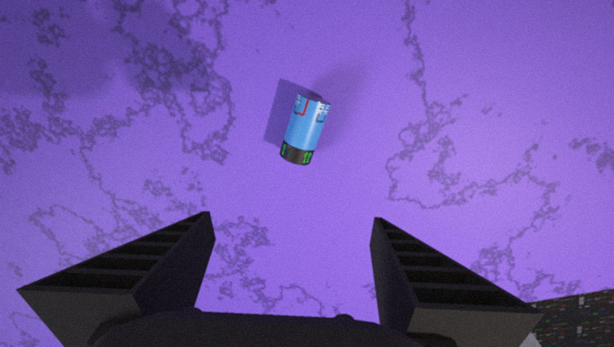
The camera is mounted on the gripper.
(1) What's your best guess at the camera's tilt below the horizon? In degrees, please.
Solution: ~66 degrees
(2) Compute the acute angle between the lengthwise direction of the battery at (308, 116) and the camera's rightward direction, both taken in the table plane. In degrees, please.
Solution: ~72 degrees
